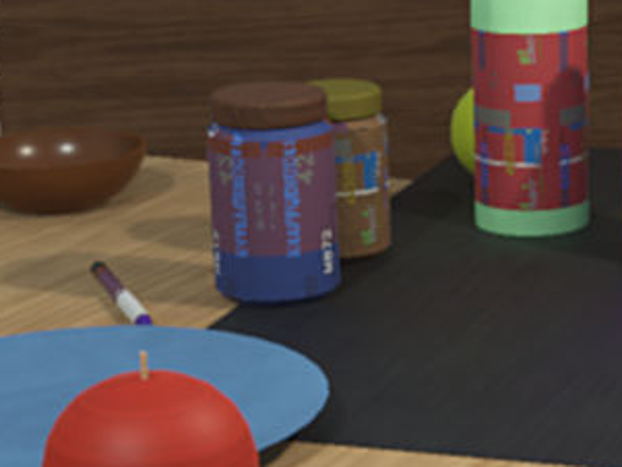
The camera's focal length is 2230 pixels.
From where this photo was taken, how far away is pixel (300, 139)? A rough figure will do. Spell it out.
one hundred nineteen centimetres

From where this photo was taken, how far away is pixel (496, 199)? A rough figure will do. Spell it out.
one hundred thirty-five centimetres

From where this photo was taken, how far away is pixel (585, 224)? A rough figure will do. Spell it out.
one hundred thirty-six centimetres

